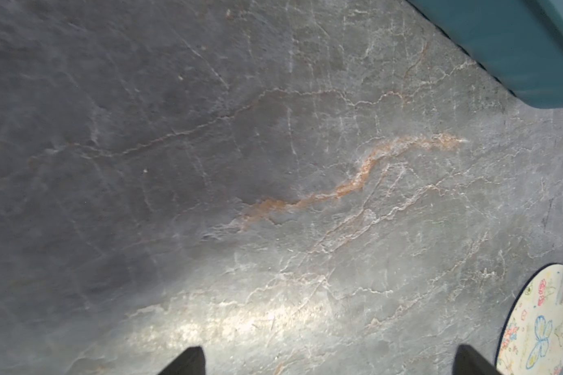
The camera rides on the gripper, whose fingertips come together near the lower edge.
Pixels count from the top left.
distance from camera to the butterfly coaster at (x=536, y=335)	304 mm
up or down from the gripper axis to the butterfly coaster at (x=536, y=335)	down
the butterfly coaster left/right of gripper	right
